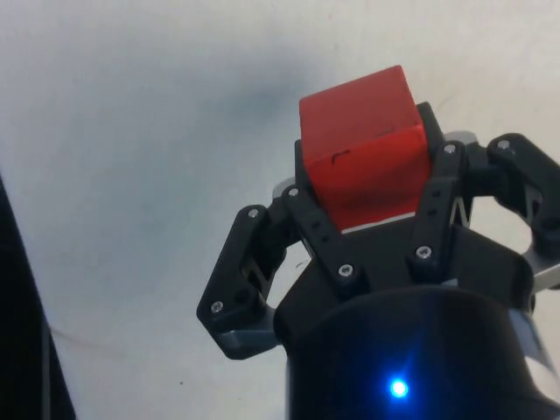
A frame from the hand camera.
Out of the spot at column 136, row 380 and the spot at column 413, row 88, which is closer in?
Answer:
The spot at column 413, row 88.
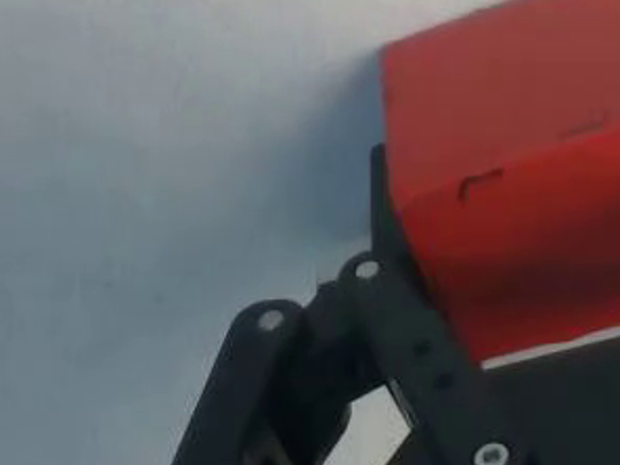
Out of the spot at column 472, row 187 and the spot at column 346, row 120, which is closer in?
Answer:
The spot at column 472, row 187.
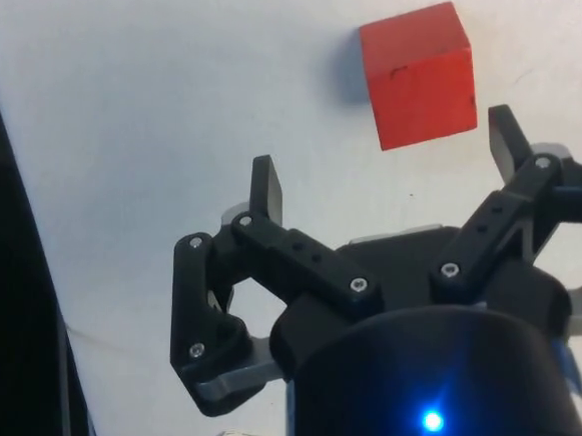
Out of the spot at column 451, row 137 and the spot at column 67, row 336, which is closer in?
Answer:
The spot at column 451, row 137.
